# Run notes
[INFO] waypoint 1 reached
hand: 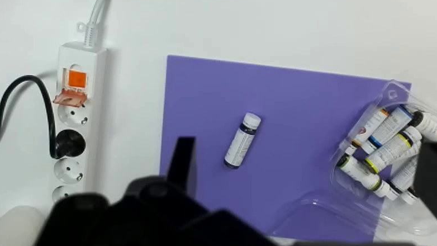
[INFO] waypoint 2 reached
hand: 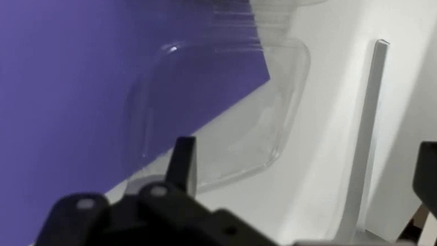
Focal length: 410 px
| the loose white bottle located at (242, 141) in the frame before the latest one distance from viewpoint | 54.0 centimeters |
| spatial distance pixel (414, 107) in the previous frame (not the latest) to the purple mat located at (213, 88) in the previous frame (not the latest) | 26.8 centimeters |
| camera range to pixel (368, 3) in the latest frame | 48.0 centimeters |
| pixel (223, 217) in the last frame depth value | 9.7 centimeters |
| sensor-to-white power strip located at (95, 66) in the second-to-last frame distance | 52.2 centimeters |
